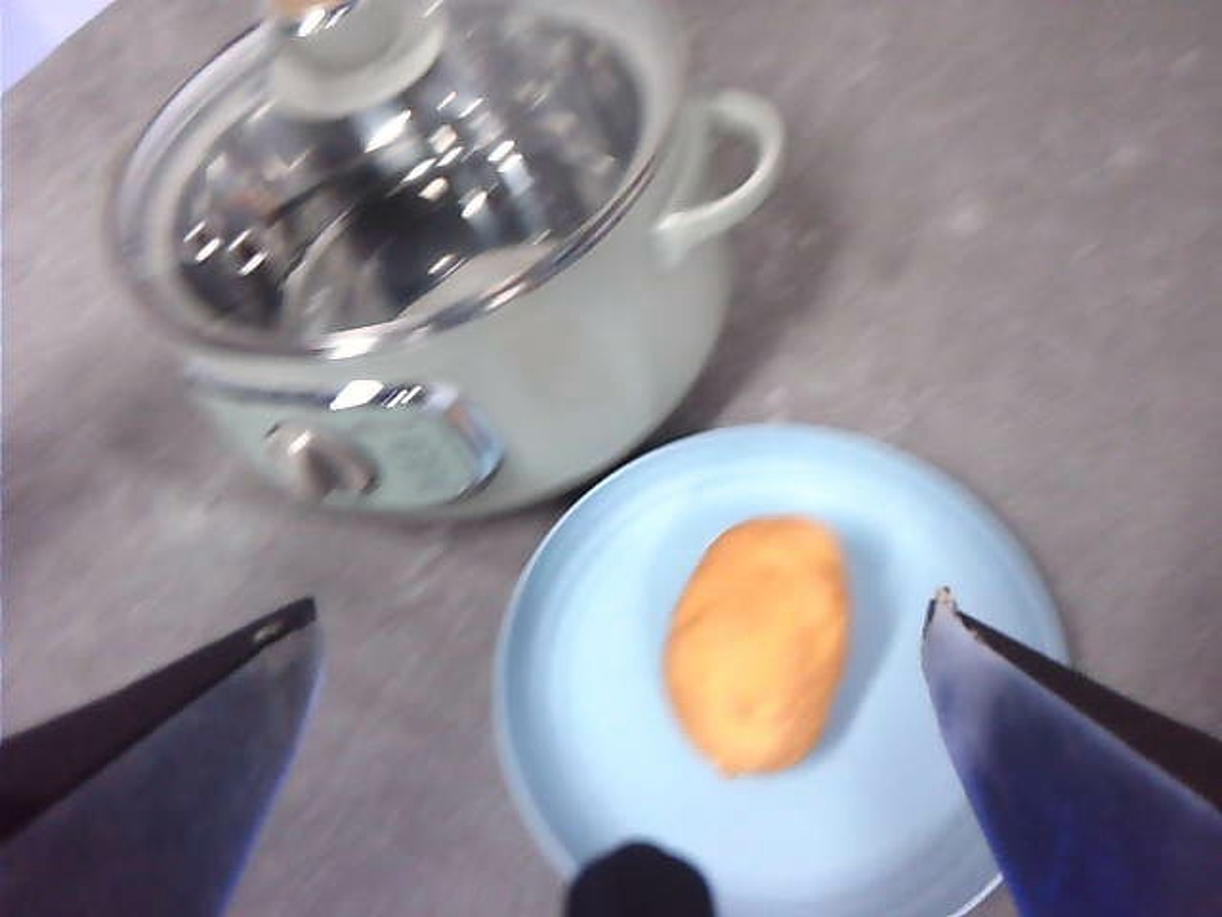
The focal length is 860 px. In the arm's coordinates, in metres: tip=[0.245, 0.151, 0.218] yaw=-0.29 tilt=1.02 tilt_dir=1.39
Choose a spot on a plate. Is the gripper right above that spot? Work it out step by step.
Plate: at (787, 860)
Going straight down, the gripper lands at: (724, 885)
Gap right in the picture: about 0.023 m
Gap up in the picture: about 0.007 m
Picture right, in the arm's axes = (cos(yaw), sin(yaw)) = (cos(-0.29), sin(-0.29)) = (0.958, -0.286)
Picture up, in the arm's axes = (-sin(yaw), cos(yaw)) = (0.286, 0.958)
Move = gap right * picture right + gap up * picture up = 0.023 * (0.958, -0.286) + 0.007 * (0.286, 0.958) = (0.024, 0.000) m
Target = tip + move = (0.245, 0.151) + (0.024, 0.000) = (0.269, 0.151) m
Distance to move = sqrt(0.024^2 + 0.000^2) = 0.024 m
Lined up (within 0.02 m)? 0.024 >= 0.02, so no
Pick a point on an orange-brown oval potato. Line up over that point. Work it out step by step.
Orange-brown oval potato: at (757, 648)
Going straight down, the gripper lands at: (724, 885)
Gap right in the picture: about 0.019 m
Gap up in the picture: about 0.058 m
Picture right, in the arm's axes = (cos(yaw), sin(yaw)) = (cos(-0.29), sin(-0.29)) = (0.958, -0.286)
Picture up, in the arm's axes = (-sin(yaw), cos(yaw)) = (0.286, 0.958)
Move = gap right * picture right + gap up * picture up = 0.019 * (0.958, -0.286) + 0.058 * (0.286, 0.958) = (0.035, 0.050) m
Target = tip + move = (0.245, 0.151) + (0.035, 0.050) = (0.280, 0.201) m
Distance to move = sqrt(0.035^2 + 0.050^2) = 0.061 m
Already lined up (within 0.02 m)? 0.061 >= 0.02, so no
